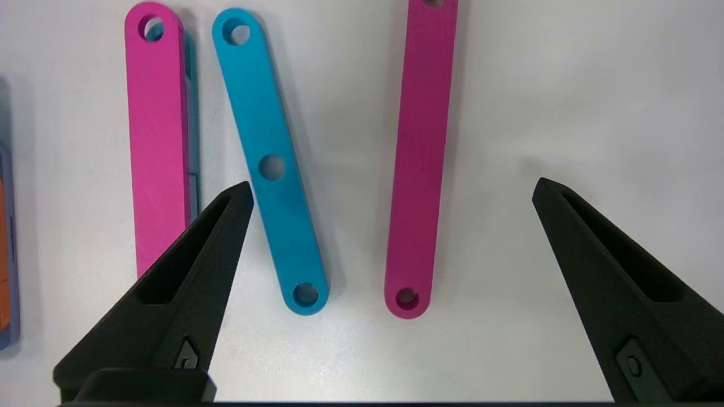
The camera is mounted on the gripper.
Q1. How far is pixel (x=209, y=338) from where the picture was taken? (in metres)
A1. 0.091 metres

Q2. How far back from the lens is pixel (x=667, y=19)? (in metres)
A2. 0.136 metres

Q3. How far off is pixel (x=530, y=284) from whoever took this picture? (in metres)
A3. 0.146 metres

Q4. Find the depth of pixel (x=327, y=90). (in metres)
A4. 0.141 metres

